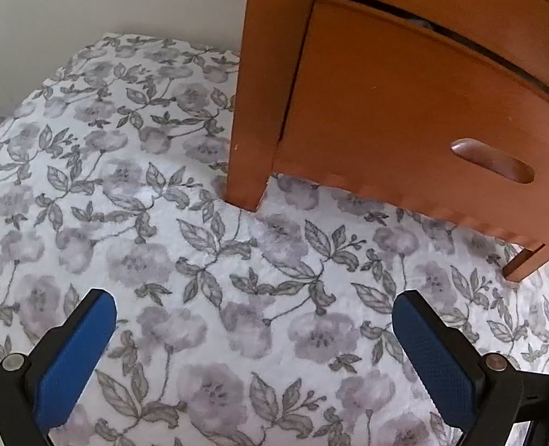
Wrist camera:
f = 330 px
viewer distance to the floral bedspread at (126,216) (metres): 0.367
pixel (243,200) depth (metres): 0.390
the floral bedspread at (126,216) → pixel (243,200) length (metres): 0.144
